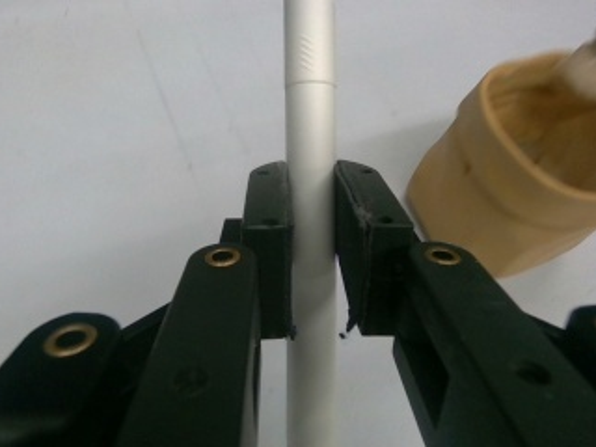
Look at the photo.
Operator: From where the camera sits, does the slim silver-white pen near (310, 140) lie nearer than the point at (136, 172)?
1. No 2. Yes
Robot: 2
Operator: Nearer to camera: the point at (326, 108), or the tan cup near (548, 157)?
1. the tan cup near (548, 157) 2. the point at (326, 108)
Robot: 2
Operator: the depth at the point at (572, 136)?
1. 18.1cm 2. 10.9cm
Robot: 1
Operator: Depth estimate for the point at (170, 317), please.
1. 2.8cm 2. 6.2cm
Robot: 2
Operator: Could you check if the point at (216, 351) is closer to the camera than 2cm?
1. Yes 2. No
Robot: 2
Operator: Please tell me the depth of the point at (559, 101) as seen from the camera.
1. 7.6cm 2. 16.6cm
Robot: 2
